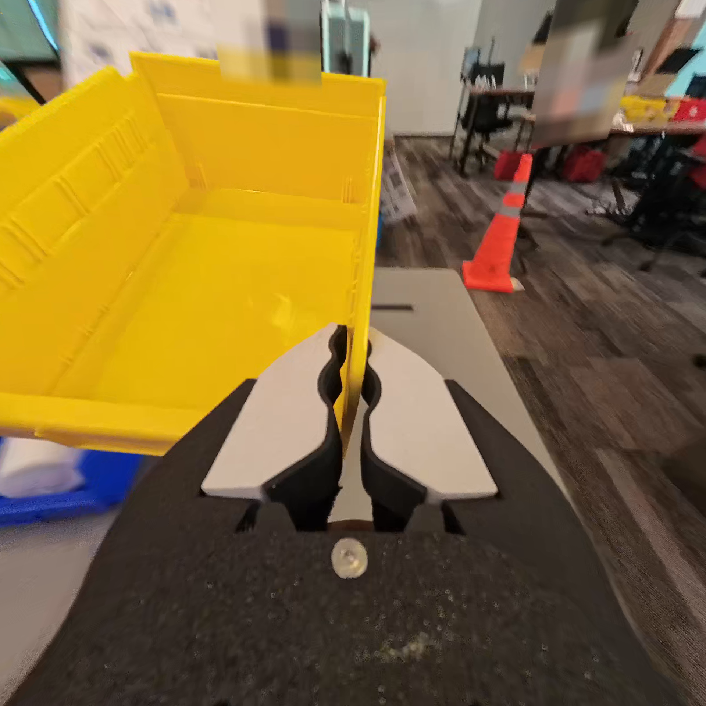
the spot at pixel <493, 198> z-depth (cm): 321
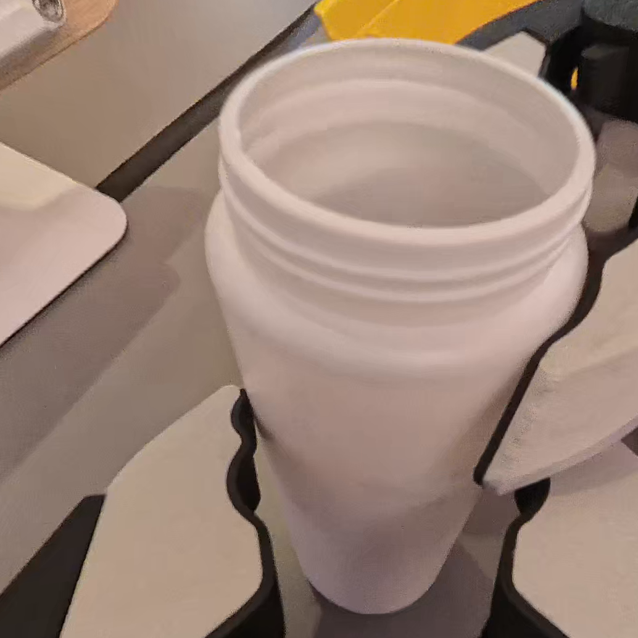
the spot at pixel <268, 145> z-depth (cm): 10
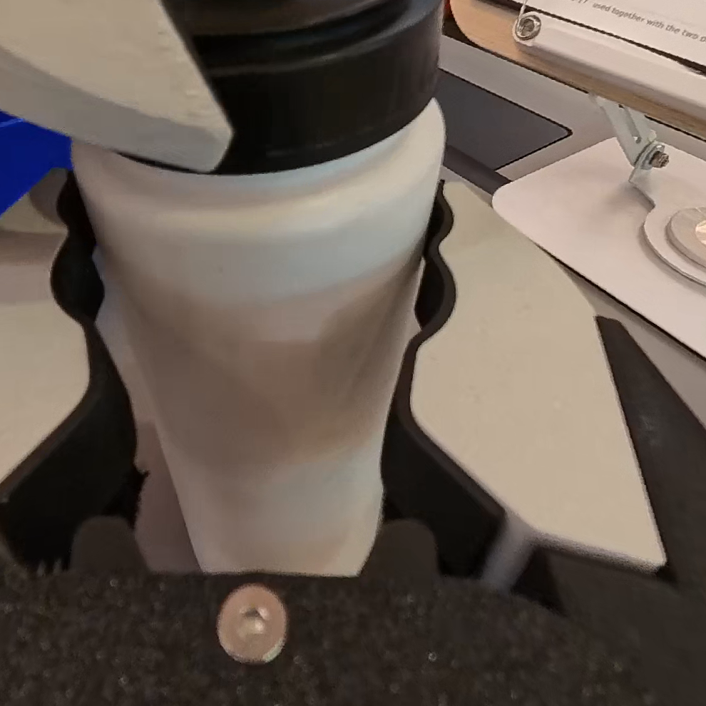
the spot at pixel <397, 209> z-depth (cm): 10
